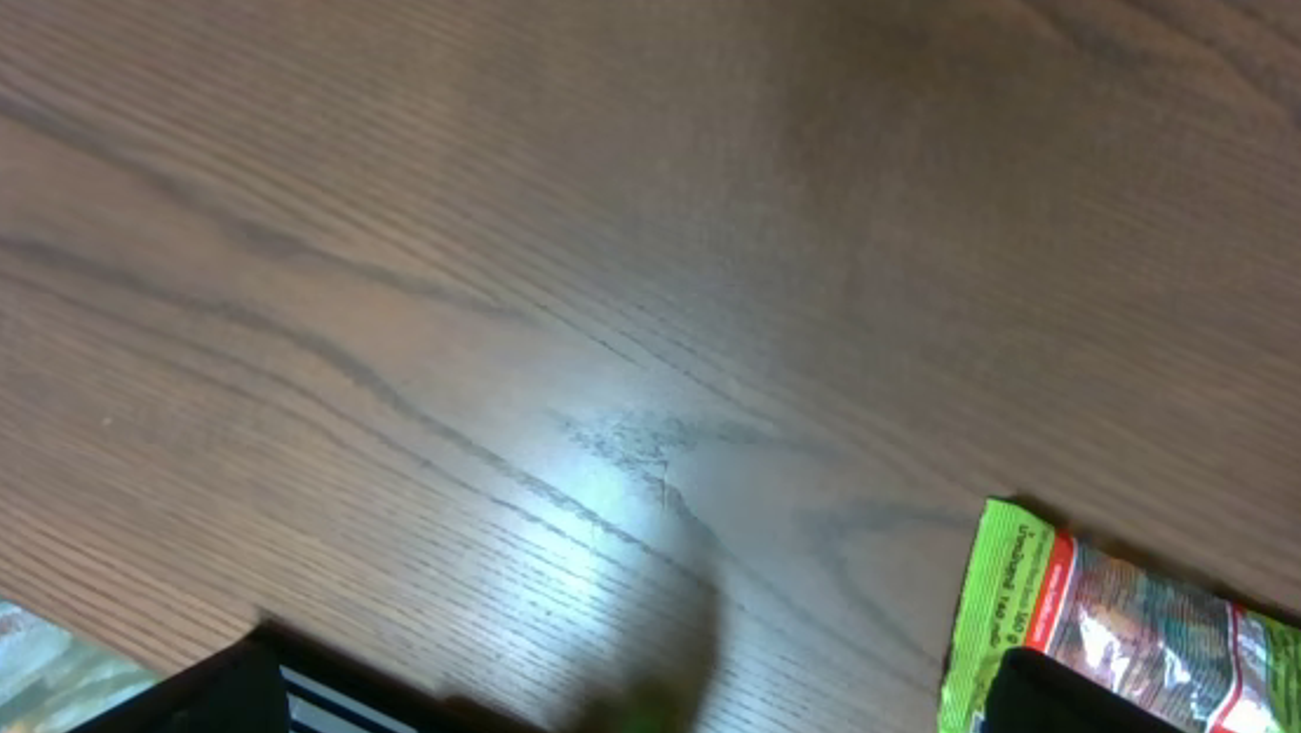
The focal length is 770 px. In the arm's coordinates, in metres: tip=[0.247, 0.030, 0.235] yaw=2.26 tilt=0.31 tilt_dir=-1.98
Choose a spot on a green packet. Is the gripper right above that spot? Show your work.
Green packet: at (1262, 687)
Where the gripper would land: (704, 394)
Gap right in the image ≈ 0.219 m
Gap up in the image ≈ -0.101 m
Image right, in the arm's axes = (cos(yaw), sin(yaw)) = (cos(2.26), sin(2.26)) = (-0.636, 0.772)
Image up, in the arm's axes = (-sin(yaw), cos(yaw)) = (-0.772, -0.636)
Move = gap right × image right + gap up × image up = 0.219 × (-0.636, 0.772) + (-0.101) × (-0.772, -0.636) = (-0.061, 0.233) m
New position = tip + move = (0.247, 0.030) + (-0.061, 0.233) = (0.186, 0.263) m
Length of the move = √((-0.061)² + 0.233²) = 0.241 m
Lined up (within 0.02 m)? 0.241 ≥ 0.02, so no
